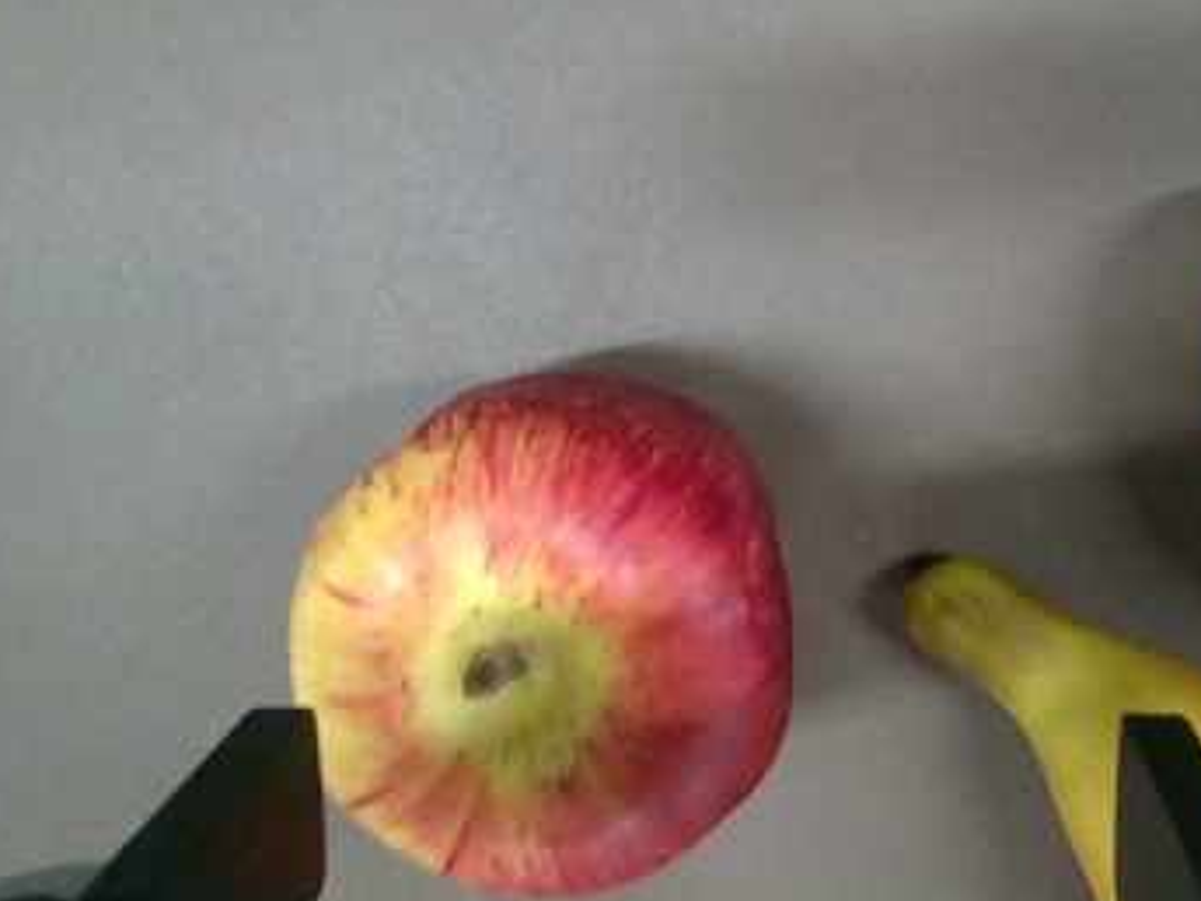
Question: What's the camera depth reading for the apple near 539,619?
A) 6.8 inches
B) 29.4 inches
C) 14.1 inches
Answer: A) 6.8 inches

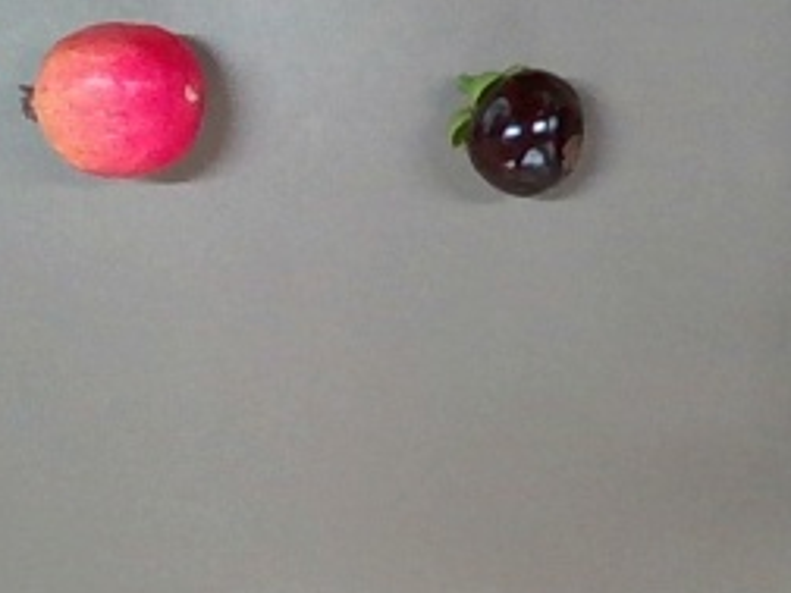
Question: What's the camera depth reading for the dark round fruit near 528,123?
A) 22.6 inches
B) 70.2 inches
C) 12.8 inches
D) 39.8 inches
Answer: A) 22.6 inches

